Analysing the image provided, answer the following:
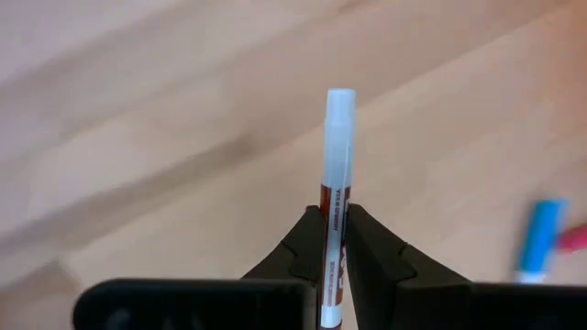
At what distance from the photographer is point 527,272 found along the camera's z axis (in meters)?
0.18

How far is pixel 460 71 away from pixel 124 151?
179 mm

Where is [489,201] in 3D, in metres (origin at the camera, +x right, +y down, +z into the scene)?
(0.118, 0.020, 0.180)

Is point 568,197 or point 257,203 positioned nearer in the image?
point 257,203

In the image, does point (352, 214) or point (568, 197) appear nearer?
point (352, 214)

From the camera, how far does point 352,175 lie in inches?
6.28

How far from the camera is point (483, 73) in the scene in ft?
0.55

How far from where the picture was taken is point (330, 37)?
0.483ft

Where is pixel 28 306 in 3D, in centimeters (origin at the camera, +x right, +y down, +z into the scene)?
(-12.4, 6.4, 13.6)

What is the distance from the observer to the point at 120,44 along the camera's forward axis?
129 mm

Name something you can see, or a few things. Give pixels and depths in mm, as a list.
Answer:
- white-bodied marker (337, 174): 95 mm

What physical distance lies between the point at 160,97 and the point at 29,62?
0.05 meters

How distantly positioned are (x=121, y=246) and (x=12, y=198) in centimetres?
4.9

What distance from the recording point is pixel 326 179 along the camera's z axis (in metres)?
0.10

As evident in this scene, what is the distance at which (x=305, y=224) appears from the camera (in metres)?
0.09

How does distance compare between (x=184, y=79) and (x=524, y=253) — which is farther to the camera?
(x=524, y=253)

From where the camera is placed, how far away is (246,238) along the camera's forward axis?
0.15m

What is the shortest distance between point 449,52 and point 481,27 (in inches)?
0.94
